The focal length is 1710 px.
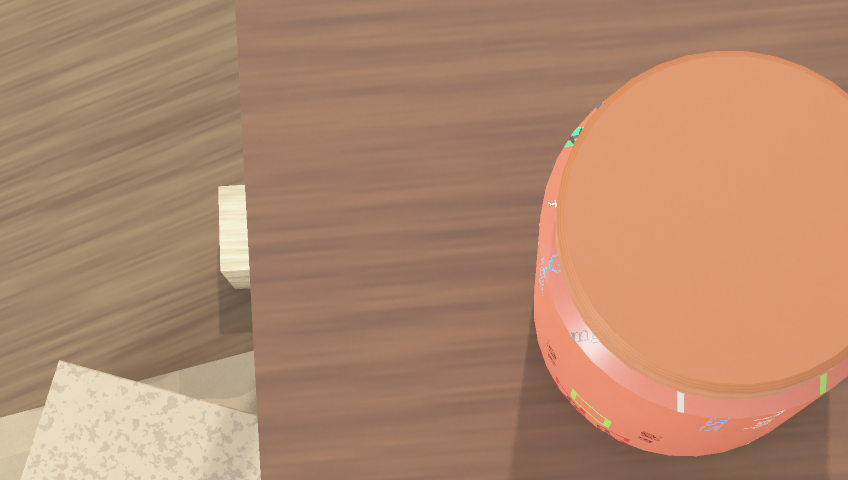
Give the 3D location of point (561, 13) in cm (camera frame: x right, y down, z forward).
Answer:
(4.3, -7.2, 53.9)

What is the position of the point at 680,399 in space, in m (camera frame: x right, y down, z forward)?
(0.061, 0.038, 0.405)

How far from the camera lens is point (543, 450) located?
1.673 ft

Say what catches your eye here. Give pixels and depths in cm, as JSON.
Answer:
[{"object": "jar", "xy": [699, 253], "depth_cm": 39.4}]

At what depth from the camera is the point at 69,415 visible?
886 mm

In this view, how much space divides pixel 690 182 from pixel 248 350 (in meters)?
0.590

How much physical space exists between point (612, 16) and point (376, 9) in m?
0.075

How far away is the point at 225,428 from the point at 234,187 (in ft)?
0.440

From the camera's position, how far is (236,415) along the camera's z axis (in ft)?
2.894

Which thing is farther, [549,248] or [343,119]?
[343,119]

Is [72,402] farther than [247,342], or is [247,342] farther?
[247,342]

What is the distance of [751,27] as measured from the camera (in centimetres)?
53.5

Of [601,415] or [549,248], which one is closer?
[549,248]

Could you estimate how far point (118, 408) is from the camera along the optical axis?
88.6 cm

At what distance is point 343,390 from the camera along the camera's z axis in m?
0.517

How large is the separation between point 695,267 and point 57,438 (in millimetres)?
560

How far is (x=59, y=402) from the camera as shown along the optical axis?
0.888 meters

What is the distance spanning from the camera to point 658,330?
0.391 meters
